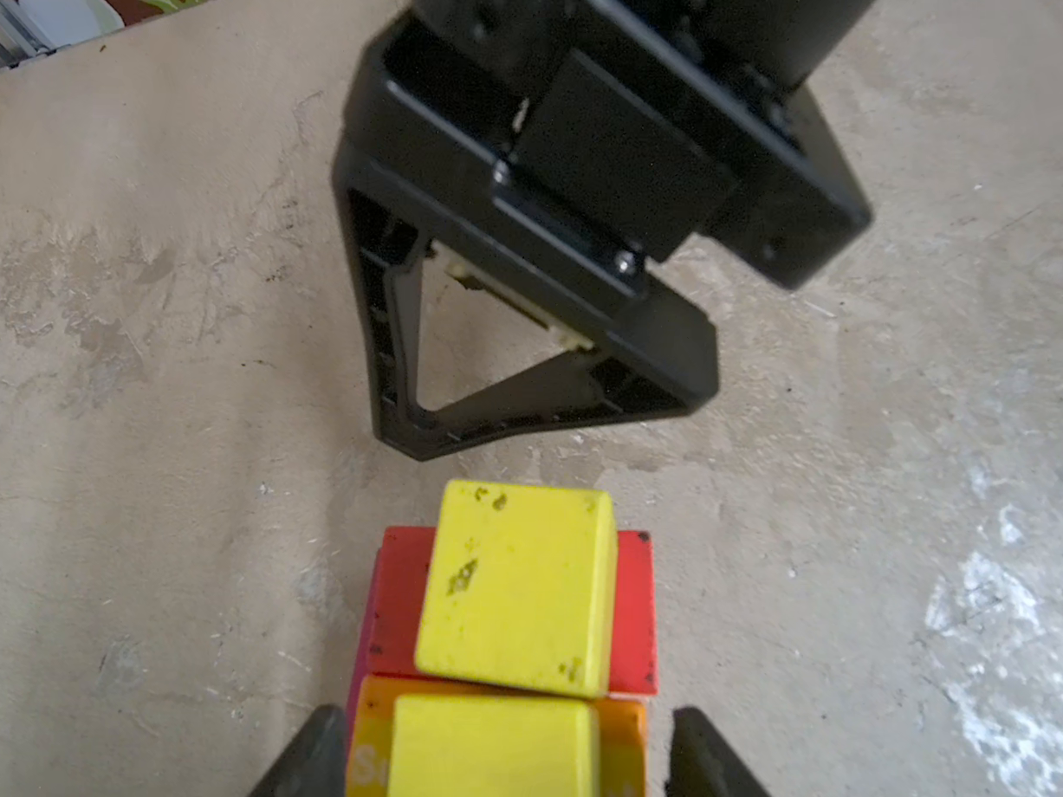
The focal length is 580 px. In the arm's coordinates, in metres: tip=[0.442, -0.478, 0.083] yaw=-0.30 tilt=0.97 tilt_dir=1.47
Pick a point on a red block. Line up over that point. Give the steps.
Red block: pixel (638, 648)
Going straight down, the gripper lands at: (500, 749)
Error right in the image ≈ 0.022 m
Error up in the image ≈ 0.016 m
Image right, in the arm's axes = (cos(yaw), sin(yaw)) = (cos(-0.30), sin(-0.30)) = (0.955, -0.296)
Image up, in the arm's axes = (-sin(yaw), cos(yaw)) = (0.296, 0.955)
Move = error right × image right + error up × image up = 0.022 × (0.955, -0.296) + 0.016 × (0.296, 0.955) = (0.026, 0.009) m
Target = tip + move = (0.442, -0.478) + (0.026, 0.009) = (0.468, -0.469) m
Distance to move = √(0.026² + 0.009²) = 0.028 m
Lined up before moving (within 0.02 m)? 0.028 ≥ 0.02, so no
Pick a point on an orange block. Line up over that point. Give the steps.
Orange block: pixel (621, 716)
Going straight down, the gripper lands at: (500, 749)
Error right in the image ≈ 0.018 m
Error up in the image ≈ 0.005 m
Image right, in the arm's axes = (cos(yaw), sin(yaw)) = (cos(-0.30), sin(-0.30)) = (0.955, -0.296)
Image up, in the arm's axes = (-sin(yaw), cos(yaw)) = (0.296, 0.955)
Move = error right × image right + error up × image up = 0.018 × (0.955, -0.296) + 0.005 × (0.296, 0.955) = (0.019, -0.001) m
Target = tip + move = (0.442, -0.478) + (0.019, -0.001) = (0.461, -0.479) m
Distance to move = √(0.019² + (-0.001)²) = 0.019 m
Lined up before moving (within 0.02 m)? 0.019 < 0.02, so yes
